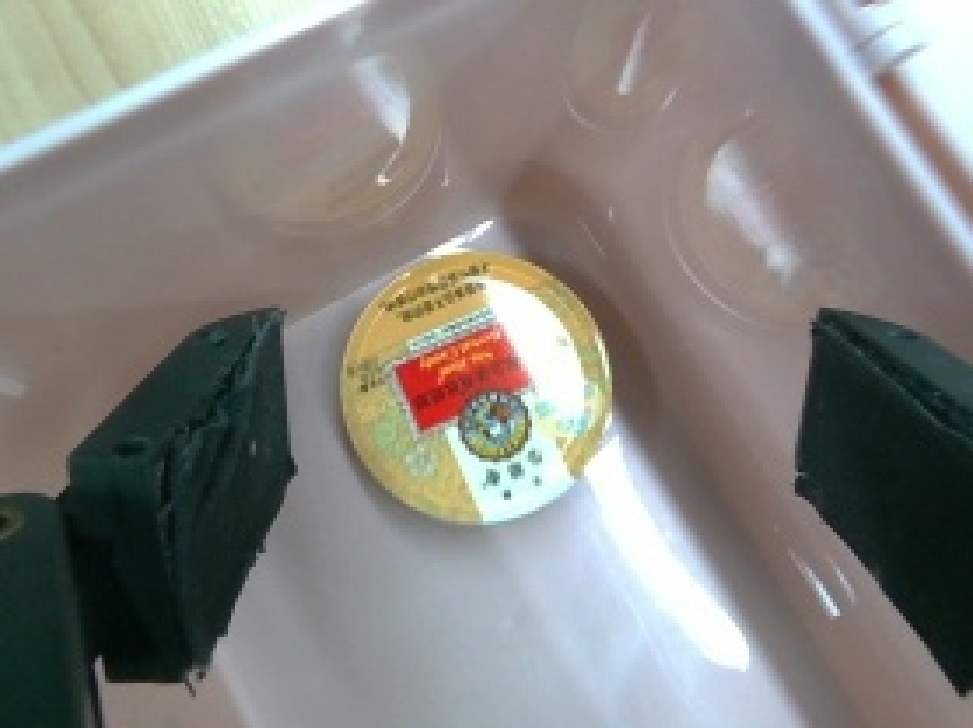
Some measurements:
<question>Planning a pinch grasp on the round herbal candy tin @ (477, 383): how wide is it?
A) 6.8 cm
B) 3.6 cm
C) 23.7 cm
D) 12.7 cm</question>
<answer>A) 6.8 cm</answer>
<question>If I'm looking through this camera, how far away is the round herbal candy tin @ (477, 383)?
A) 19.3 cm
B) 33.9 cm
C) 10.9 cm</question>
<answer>A) 19.3 cm</answer>
